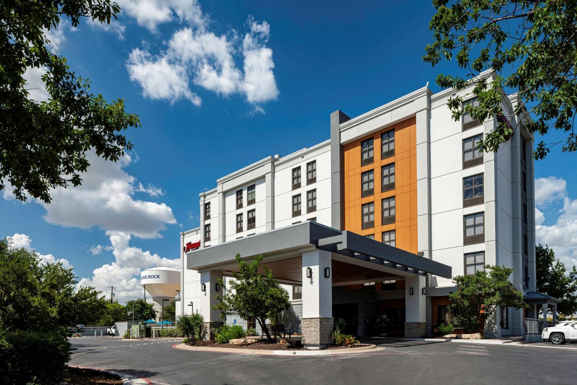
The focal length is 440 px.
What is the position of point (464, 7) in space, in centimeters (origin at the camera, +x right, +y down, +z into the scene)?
(441, -464, 1100)

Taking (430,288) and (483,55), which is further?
(430,288)

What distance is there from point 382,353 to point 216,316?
13.1 meters

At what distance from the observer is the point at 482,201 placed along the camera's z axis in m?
32.5

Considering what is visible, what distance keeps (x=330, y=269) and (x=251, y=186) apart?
3088 cm

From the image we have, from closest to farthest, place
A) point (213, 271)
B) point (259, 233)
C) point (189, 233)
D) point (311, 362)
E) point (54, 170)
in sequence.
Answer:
1. point (54, 170)
2. point (311, 362)
3. point (259, 233)
4. point (213, 271)
5. point (189, 233)

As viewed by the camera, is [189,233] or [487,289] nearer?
[487,289]

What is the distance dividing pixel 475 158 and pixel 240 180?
2843cm

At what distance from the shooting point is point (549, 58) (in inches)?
370

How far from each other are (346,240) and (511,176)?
74.4 ft

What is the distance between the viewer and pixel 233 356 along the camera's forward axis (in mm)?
19406

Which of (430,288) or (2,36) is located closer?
(2,36)

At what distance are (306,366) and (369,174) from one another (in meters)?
26.9

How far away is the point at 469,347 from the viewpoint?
23094mm

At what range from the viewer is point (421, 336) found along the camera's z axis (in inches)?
1215

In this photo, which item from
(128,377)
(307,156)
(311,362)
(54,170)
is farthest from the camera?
(307,156)

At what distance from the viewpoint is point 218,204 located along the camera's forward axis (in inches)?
2218

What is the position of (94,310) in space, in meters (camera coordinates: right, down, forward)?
(-6.94, 4.21, 15.65)

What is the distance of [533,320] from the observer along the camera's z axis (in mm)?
31234

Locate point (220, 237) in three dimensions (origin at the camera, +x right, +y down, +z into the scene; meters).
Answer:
(-8.45, 5.62, 54.69)

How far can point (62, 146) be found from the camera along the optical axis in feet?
36.0

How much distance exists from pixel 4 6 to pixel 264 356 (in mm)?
15618

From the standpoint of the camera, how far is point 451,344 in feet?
82.0
